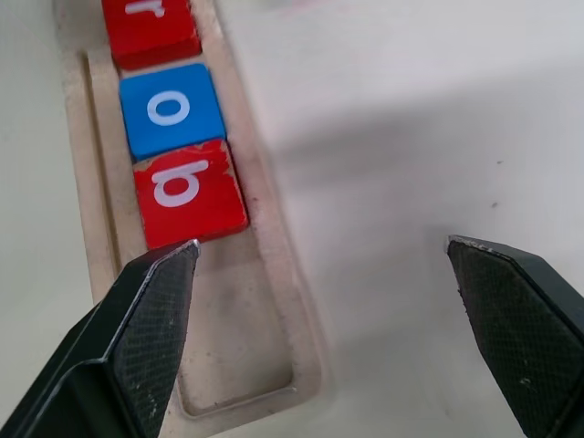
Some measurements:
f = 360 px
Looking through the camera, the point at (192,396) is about 10.3 cm away.
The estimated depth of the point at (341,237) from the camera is 12.3 cm.
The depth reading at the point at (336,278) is 11.8 cm.
